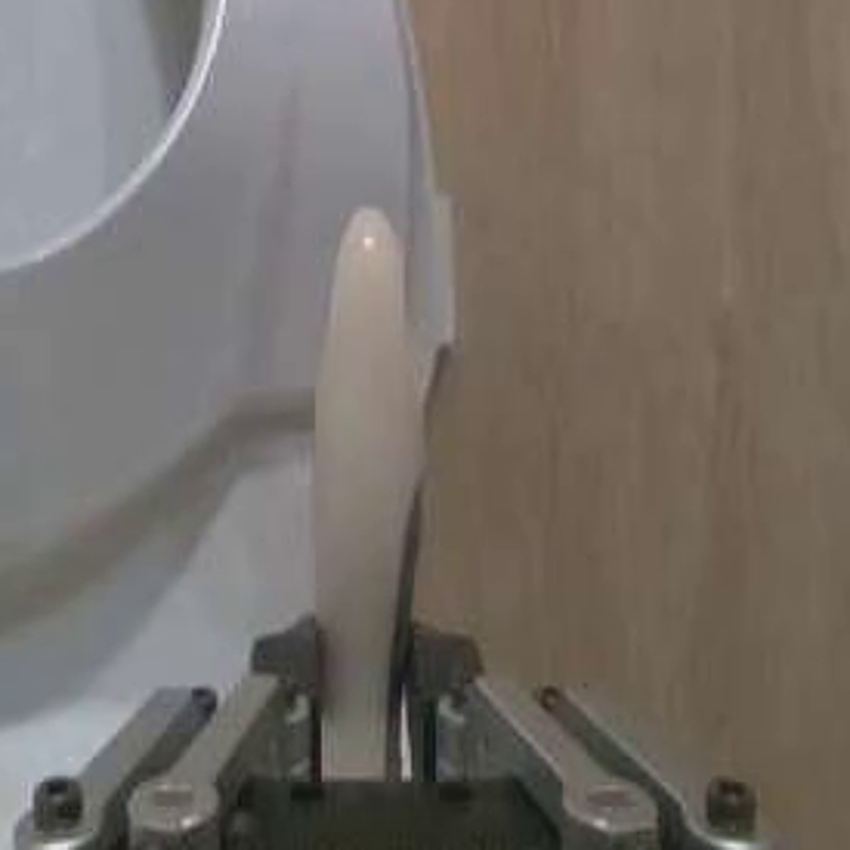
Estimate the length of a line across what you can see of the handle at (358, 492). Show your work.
Real span ≈ 1.9 cm
Opposite edges: (314, 491), (419, 495)
Span in pixels = √((419 - 314)² + (495 - 491)²) = 105 px
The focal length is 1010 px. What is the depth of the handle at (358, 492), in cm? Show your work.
Depth = focal length · real span / span in pixels = 1010 · 1.9 / 105 = 18.3 cm
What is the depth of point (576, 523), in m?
0.733
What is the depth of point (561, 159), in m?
0.741
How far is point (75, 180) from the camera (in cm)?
37.2
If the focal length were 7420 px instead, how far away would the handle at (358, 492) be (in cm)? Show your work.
Depth = focal length · real span / span in pixels = 7420 · 1.9 / 105 = 134.3 cm
